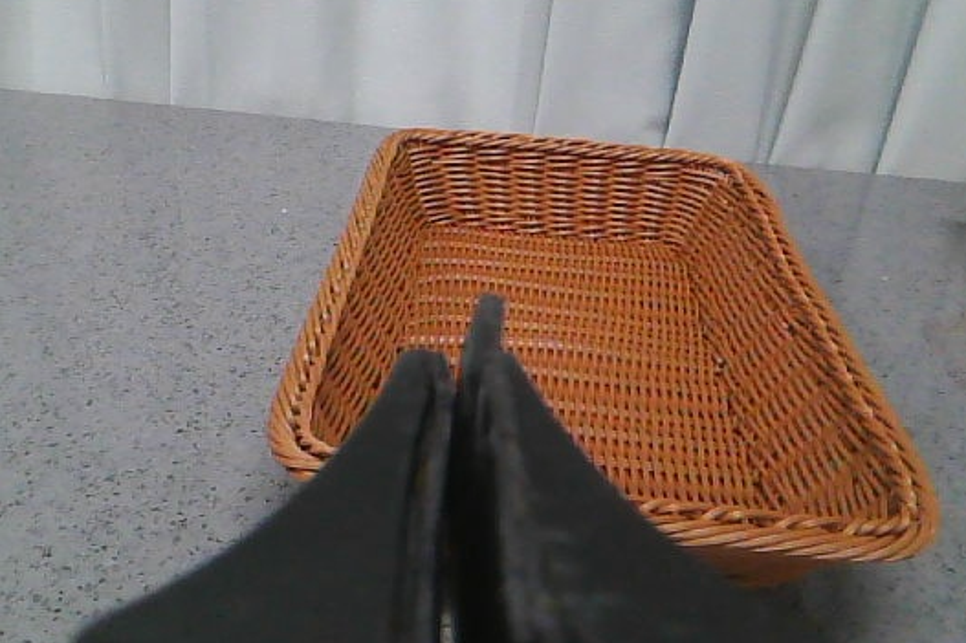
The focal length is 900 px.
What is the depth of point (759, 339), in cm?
45.7
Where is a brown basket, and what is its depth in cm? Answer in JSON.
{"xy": [679, 337], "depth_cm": 50.1}
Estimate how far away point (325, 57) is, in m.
0.765
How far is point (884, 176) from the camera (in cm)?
79.4
